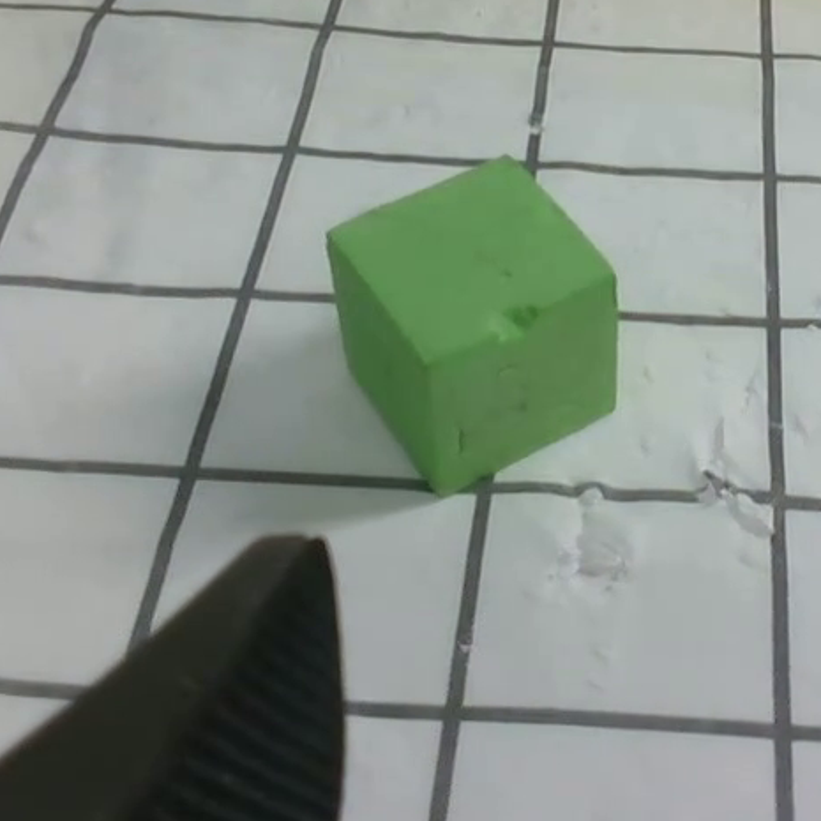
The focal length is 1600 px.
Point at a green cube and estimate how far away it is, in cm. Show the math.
Location: (475, 323)
Edge pixels: (413, 193), (548, 444)
Span in pixels = sqrt((548 - 413)^2 + (444 - 193)^2) = 285 px
Physical span ≈ 4.7 cm
Depth = focal length * physical span / span in pixels = 1600 * 4.7 / 285 = 26.4 cm
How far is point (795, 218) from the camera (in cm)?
31.2
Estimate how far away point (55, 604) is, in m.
0.244
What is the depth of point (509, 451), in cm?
26.2
